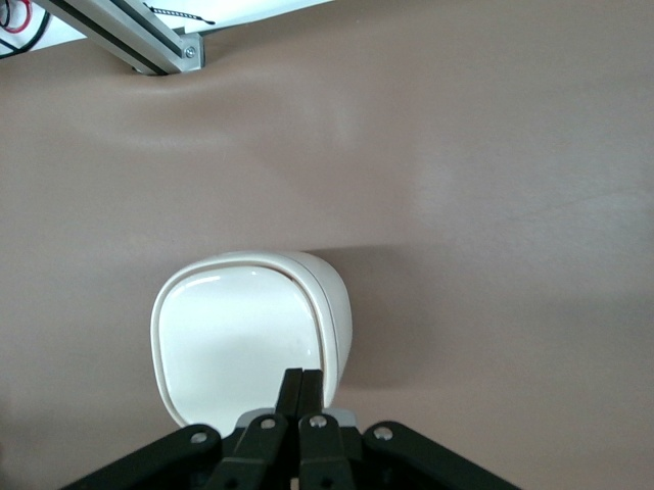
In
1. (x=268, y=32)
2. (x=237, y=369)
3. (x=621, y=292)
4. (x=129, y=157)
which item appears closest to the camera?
(x=237, y=369)

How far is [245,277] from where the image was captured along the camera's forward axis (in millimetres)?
255

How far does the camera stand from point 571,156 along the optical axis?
348 millimetres

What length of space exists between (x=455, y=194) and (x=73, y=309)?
434 mm

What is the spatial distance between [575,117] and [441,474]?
364 millimetres

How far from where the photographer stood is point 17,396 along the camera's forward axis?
460mm

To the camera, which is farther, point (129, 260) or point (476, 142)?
point (129, 260)

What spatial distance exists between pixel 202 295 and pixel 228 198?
0.560 ft

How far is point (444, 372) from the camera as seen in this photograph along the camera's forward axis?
371 mm

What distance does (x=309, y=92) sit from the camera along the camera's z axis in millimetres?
390

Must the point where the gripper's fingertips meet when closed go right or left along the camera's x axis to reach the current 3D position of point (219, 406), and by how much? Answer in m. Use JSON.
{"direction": "left", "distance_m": 0.065}

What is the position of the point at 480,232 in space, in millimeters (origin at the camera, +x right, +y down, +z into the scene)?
(138, -13, 363)

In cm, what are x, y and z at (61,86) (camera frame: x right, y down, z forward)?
(-30.3, -17.9, 43.7)

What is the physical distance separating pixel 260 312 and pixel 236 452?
160 millimetres

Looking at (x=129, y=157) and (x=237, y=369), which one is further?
(x=129, y=157)

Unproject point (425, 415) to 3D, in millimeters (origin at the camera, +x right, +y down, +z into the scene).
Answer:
(90, 163, 375)

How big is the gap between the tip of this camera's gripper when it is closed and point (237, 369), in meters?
0.12

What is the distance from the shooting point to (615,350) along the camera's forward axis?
0.34 m

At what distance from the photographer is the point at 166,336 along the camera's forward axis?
0.26 meters

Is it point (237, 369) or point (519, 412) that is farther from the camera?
point (519, 412)

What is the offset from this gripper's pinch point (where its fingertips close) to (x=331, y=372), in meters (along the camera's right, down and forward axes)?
(0.010, 0.027, 0.096)

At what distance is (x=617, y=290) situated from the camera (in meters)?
0.34

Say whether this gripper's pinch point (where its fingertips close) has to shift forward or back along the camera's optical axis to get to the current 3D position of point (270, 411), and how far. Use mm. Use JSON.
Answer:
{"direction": "back", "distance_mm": 35}

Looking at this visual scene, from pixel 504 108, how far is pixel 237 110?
0.26 meters

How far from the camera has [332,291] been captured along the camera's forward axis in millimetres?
299

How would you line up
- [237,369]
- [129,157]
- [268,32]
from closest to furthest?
[237,369]
[268,32]
[129,157]

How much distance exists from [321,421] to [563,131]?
0.35 metres
